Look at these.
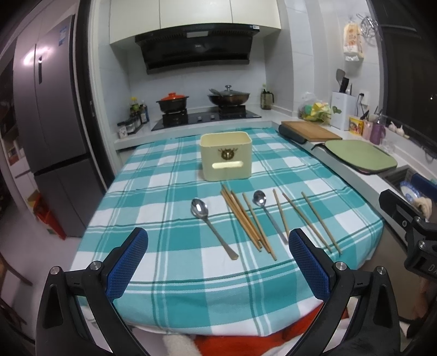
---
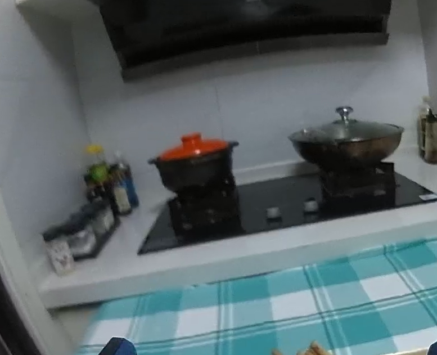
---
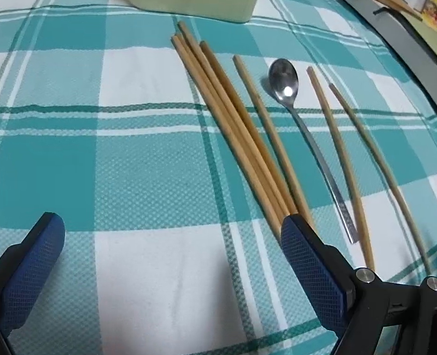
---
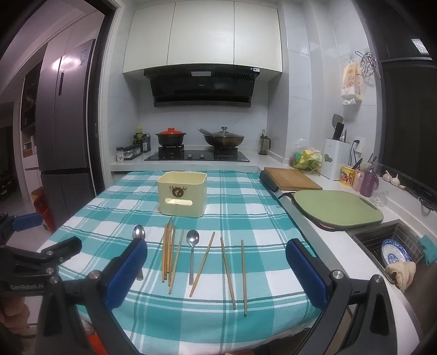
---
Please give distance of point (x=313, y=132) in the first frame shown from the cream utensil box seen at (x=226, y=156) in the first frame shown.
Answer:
About 51.3 centimeters
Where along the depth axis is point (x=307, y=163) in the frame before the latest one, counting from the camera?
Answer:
About 22.0 centimeters
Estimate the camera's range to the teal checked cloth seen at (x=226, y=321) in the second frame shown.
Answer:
About 55.4 centimeters
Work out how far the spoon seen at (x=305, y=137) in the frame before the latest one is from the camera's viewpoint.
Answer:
About 23.4 centimeters
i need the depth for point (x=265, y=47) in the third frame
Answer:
About 29.5 centimeters
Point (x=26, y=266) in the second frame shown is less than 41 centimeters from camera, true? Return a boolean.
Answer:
False
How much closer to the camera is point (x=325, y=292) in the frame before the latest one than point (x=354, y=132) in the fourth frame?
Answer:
64.8 centimeters
